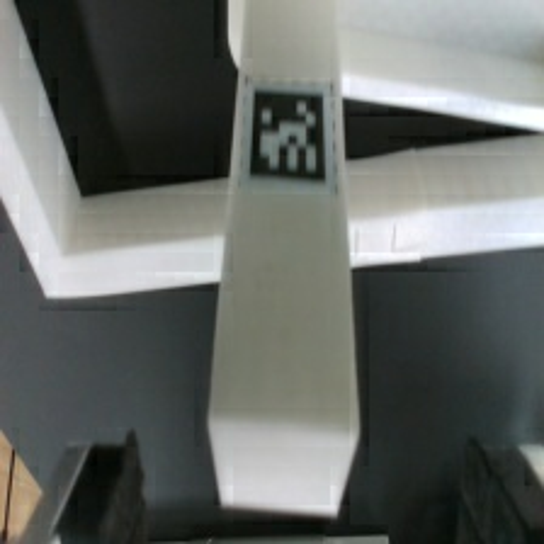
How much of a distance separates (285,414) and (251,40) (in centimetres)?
7.0

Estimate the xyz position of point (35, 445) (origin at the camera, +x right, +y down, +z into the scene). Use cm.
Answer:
(-22.7, 9.5, 36.3)

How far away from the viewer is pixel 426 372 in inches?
12.02

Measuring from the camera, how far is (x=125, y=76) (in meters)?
0.20

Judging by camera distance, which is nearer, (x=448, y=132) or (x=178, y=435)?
(x=448, y=132)

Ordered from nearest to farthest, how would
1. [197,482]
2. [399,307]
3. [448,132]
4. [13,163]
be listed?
[13,163] → [448,132] → [399,307] → [197,482]

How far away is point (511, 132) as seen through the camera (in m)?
0.21

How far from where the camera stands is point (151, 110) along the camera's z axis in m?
0.21

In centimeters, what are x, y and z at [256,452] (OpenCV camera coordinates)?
(-0.4, 2.2, 8.2)

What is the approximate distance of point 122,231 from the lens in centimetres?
22.3

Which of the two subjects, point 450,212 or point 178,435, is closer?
point 450,212

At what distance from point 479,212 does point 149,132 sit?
0.18m

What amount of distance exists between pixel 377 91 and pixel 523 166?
0.307 ft

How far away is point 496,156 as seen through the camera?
21.1 centimetres

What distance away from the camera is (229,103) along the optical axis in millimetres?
211

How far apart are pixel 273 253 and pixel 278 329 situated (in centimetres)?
1.2

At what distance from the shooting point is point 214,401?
0.08m

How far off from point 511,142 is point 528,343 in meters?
0.12

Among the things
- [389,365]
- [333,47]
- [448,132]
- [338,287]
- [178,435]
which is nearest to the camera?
[338,287]

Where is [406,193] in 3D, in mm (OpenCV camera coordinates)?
(71, -23, 208)

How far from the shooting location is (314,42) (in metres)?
0.12

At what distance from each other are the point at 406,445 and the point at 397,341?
88 millimetres

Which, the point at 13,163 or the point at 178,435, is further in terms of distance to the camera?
the point at 178,435
